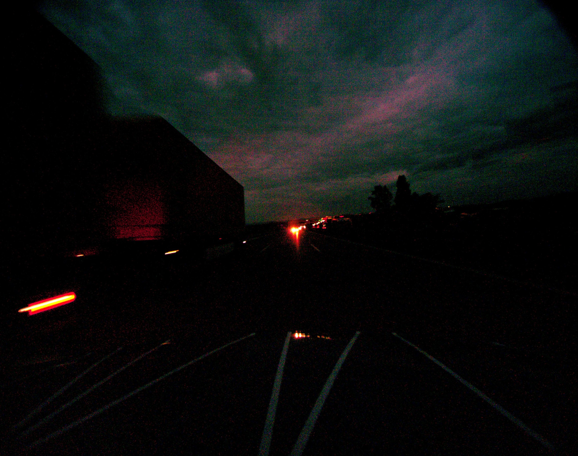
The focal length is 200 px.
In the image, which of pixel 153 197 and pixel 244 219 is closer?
pixel 153 197

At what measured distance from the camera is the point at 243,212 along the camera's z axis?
11527mm

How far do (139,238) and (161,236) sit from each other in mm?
503

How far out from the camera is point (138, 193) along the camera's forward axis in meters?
4.48

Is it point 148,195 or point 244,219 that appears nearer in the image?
point 148,195

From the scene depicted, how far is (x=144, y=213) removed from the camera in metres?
4.50

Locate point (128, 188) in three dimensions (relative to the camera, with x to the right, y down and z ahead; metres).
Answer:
(-3.58, -0.93, 4.50)

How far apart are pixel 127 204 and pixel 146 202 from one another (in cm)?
45

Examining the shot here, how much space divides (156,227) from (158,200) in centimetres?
59

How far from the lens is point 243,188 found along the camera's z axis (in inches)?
454

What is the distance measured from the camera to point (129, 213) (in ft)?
14.8

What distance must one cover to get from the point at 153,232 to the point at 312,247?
43.1 feet

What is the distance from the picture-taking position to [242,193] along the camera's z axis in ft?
37.9

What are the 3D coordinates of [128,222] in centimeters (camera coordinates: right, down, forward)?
(-359, -18, 450)

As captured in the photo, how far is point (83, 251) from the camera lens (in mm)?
2637

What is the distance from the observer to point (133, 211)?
4.53 m

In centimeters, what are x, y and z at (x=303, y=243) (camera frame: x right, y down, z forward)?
(138, 133, 2092)

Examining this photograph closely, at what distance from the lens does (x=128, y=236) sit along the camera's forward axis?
14.7 feet

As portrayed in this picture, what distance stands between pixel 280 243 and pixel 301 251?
24.6 ft

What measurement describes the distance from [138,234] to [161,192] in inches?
41.2
